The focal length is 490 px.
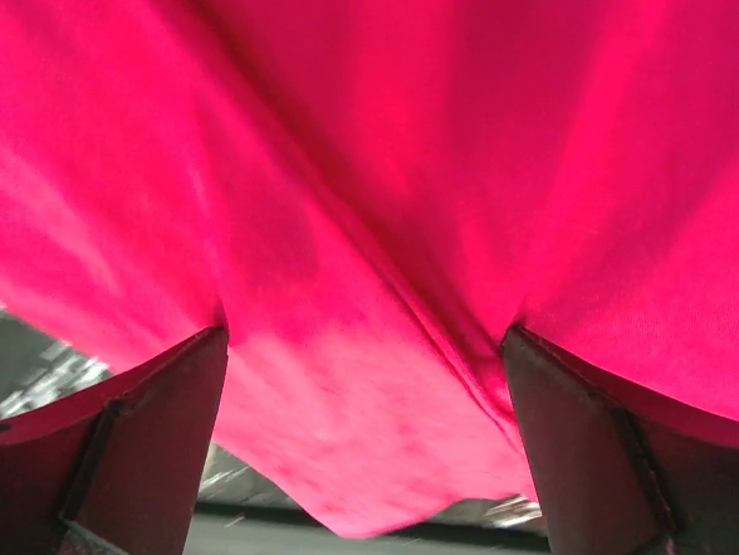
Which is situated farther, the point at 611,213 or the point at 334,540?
the point at 334,540

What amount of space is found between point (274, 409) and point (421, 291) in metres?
0.08

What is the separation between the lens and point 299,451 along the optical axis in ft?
0.67

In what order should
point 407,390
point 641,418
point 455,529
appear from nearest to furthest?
point 641,418 → point 407,390 → point 455,529

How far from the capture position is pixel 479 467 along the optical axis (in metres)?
0.20

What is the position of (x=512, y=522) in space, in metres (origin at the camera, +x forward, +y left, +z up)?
(0.268, -0.078, -0.134)

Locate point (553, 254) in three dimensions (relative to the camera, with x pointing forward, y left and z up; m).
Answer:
(0.124, -0.046, 0.006)

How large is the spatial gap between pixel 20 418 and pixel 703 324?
15.9 cm

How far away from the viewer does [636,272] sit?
125 mm

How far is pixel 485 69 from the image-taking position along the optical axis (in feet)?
0.31

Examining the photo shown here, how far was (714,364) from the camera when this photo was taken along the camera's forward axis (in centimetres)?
14.1

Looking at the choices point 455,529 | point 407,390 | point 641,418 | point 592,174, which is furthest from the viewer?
point 455,529

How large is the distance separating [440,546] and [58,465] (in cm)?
28.1

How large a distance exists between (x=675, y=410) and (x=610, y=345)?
0.189 feet

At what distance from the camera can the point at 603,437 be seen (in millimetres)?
88

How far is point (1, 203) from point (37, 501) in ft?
0.29

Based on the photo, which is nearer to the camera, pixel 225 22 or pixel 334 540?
pixel 225 22

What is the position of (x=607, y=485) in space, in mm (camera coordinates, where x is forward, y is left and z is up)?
(87, -43, -37)

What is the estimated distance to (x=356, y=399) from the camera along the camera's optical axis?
171 millimetres

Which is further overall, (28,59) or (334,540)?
(334,540)

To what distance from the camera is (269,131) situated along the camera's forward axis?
4.13 inches

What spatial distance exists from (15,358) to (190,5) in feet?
0.51

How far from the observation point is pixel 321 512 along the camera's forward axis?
0.24 metres
